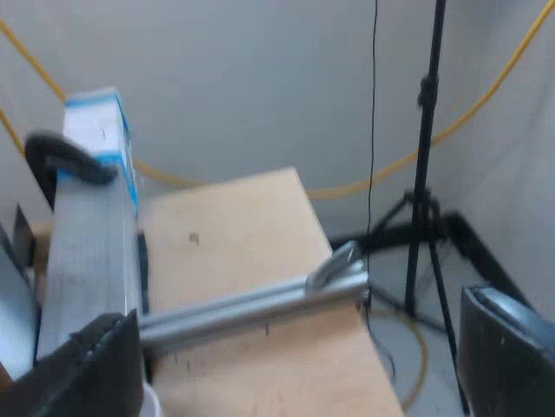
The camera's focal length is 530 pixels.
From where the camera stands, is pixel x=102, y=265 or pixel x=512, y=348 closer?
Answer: Pixel x=512, y=348.
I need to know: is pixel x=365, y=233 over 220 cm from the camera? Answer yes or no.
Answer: No.
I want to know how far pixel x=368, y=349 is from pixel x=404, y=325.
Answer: 99.4 cm.
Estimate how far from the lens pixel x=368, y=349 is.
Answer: 52.2 cm.
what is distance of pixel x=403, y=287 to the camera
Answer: 157.9 cm.
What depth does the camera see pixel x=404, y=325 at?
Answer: 146.9 cm.
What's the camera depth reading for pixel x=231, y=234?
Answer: 67.1 cm.
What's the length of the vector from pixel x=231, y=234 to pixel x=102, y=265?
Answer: 18.1 cm.
